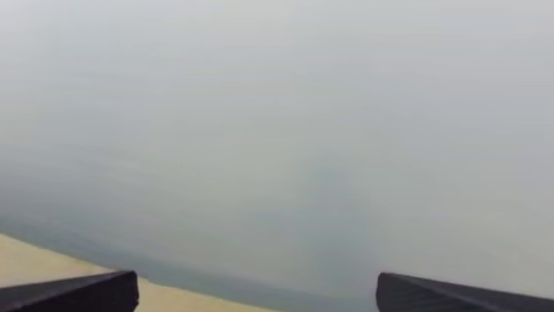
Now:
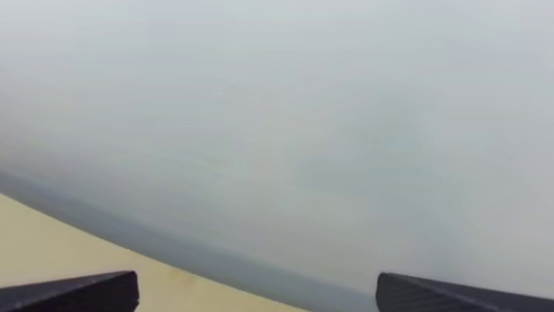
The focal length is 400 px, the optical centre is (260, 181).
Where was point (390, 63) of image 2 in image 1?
[263, 40]
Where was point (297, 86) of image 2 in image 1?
[179, 71]
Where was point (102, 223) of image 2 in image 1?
[15, 233]
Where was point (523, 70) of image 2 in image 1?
[395, 33]
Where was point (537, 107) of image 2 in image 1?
[414, 69]
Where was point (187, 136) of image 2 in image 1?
[84, 131]
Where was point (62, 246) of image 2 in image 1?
out of view
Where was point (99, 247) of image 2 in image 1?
[4, 244]
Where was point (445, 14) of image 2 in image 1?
out of view
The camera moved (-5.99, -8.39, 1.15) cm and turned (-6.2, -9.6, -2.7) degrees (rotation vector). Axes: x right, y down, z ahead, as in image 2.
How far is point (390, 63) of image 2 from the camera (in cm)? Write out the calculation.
In image 1: (263, 40)
Lens distortion: too large to triangulate
Depth ≈ 42.6 cm
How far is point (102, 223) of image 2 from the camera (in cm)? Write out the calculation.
In image 1: (15, 233)
Lens distortion: too large to triangulate
Depth ≈ 80.7 cm
